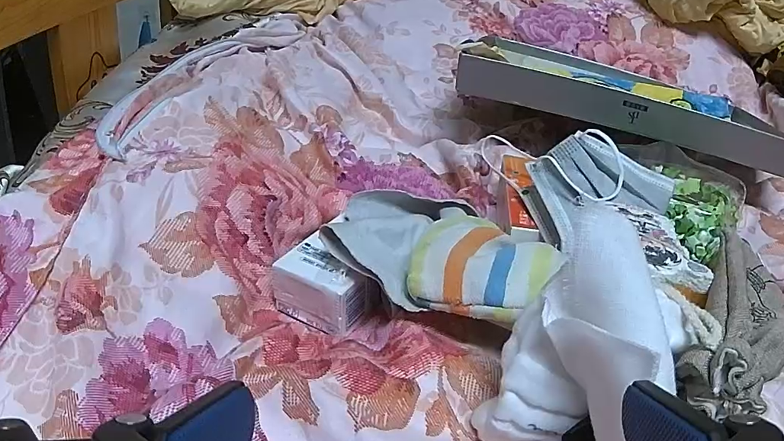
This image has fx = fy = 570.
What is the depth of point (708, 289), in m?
0.29
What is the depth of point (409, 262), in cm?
32.1
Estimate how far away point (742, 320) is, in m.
0.25
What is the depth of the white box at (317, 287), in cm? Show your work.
True span ≈ 6.1 cm
Opposite edges: (281, 256), (357, 322)
Span in the image = sqrt((357 - 281)^2 + (322 - 256)^2) = 101 px
Distance = focal length * true span / span in the image = 570 * 6.1 / 101 = 34.4 cm
